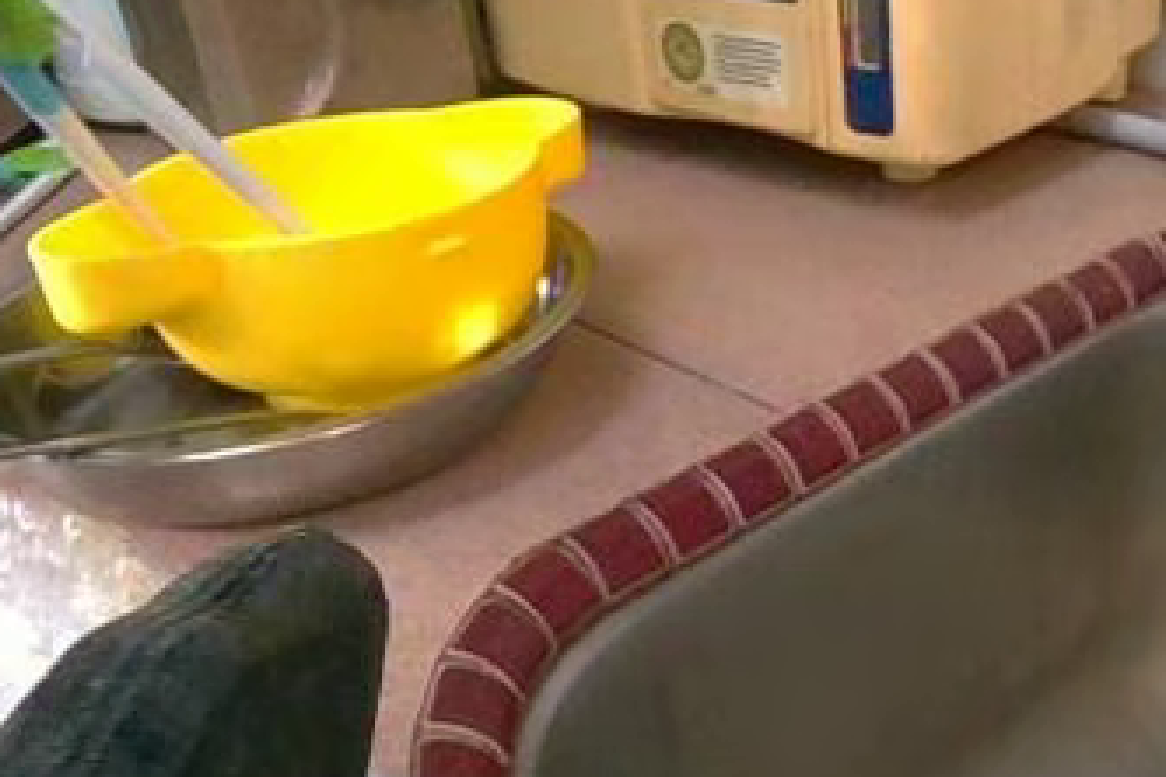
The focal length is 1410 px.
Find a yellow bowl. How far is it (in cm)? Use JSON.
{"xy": [418, 264], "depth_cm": 31.8}
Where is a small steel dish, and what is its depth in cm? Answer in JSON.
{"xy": [246, 463], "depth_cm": 30.1}
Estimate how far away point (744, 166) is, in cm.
49.1
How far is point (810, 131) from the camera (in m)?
0.44
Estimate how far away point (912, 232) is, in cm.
42.9
